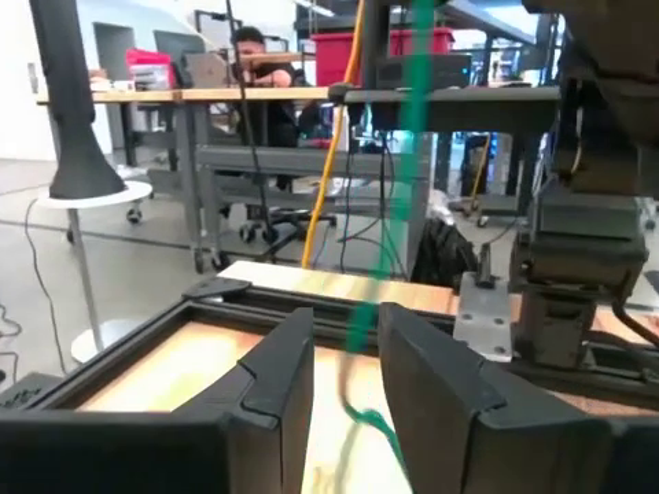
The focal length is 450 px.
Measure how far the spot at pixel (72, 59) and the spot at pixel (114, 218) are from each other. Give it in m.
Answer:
Around 2.277m.
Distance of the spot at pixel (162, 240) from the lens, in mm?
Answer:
Around 2983mm.
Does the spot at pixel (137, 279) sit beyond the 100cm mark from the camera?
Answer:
Yes.
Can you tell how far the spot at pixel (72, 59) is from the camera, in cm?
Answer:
Around 138.3cm.
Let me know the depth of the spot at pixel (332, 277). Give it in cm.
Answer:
Around 59.9cm.
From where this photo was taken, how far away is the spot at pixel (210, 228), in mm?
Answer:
Around 2444mm.
